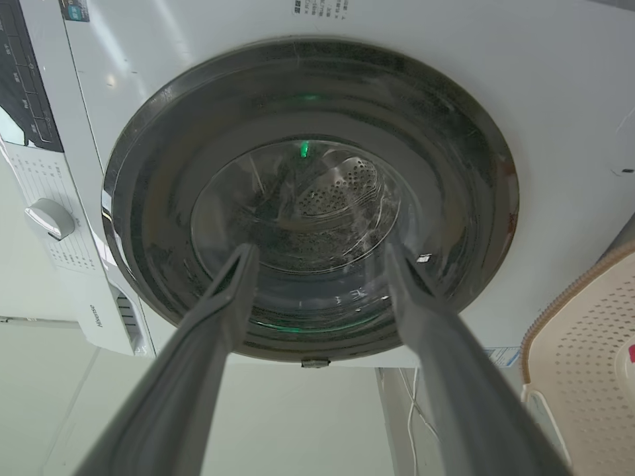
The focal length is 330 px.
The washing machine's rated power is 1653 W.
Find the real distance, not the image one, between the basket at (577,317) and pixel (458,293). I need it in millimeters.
165
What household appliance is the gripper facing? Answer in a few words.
A front-loading washing machine
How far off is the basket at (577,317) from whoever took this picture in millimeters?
446
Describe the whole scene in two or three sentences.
A white front-loading washing machine with a round, dark-rimmed glass door fills most of the view, and its perforated metal drum shows through the glass. The image is turned sideways, so the control panel with its knob is on the left, and part of a pale perforated basket is at the lower right. Two blurry grey gripper fingers reach in from the bottom.
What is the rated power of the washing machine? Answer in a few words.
1653 W
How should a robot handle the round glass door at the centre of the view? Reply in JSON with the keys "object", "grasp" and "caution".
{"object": "round glass door", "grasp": "hold the door by its rim or handle and swing it on its hinge", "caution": "make sure the machine has stopped and the door is unlocked, and do not strike or force the glass"}
